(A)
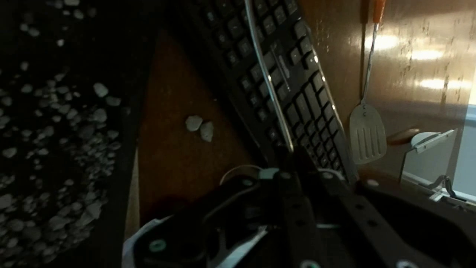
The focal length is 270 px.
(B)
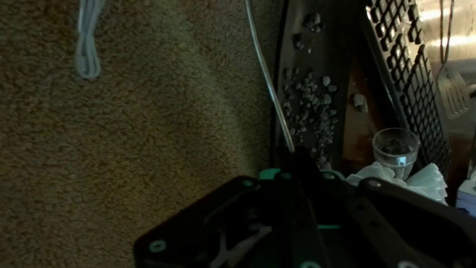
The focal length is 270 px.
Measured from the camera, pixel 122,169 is 161 mm away.
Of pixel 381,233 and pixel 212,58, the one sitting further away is pixel 212,58.
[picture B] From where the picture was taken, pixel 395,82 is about 335 mm away.
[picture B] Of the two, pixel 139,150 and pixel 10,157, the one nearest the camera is pixel 10,157.
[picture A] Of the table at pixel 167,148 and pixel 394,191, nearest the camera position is pixel 394,191.
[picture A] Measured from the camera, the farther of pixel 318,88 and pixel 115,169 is pixel 318,88.
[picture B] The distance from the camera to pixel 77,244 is 152 mm.
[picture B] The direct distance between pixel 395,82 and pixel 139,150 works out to 312 mm.
